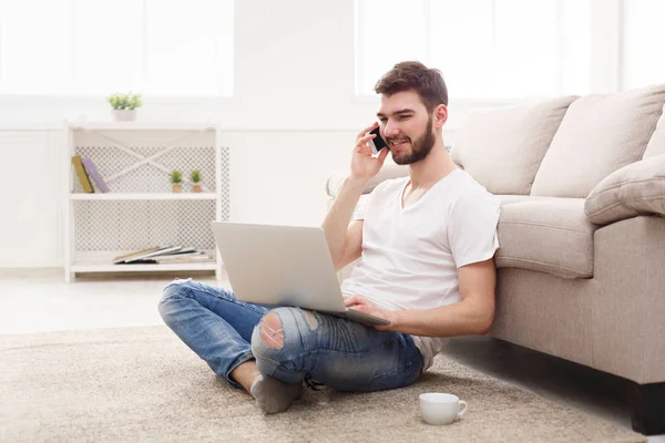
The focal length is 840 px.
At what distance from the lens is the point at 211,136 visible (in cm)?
495

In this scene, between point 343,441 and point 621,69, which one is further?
point 621,69

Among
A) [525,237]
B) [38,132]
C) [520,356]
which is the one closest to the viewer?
[525,237]

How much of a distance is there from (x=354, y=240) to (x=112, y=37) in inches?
129

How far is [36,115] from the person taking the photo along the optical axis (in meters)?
4.86

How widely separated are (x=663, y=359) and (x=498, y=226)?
52 centimetres

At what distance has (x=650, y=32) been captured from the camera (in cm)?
500

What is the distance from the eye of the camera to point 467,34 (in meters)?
5.27

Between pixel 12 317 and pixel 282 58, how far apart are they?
2283 mm

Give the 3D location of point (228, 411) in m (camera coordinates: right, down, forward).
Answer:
(-0.24, 0.43, 1.91)

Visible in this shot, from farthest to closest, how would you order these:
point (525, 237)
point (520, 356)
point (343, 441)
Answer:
point (520, 356)
point (525, 237)
point (343, 441)

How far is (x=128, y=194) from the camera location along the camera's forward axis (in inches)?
181

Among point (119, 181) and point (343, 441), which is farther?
point (119, 181)

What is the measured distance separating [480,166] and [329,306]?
5.53 ft

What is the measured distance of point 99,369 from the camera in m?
2.42

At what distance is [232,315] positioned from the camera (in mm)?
2209

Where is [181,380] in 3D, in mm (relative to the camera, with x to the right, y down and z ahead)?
(-406, 427, 2244)

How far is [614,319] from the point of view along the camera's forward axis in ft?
5.79

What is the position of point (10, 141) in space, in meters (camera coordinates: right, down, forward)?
(-1.85, -0.46, 4.79)

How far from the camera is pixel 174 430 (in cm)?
178

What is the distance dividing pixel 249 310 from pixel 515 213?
742mm

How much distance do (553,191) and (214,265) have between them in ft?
7.59

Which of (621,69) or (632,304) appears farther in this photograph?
(621,69)
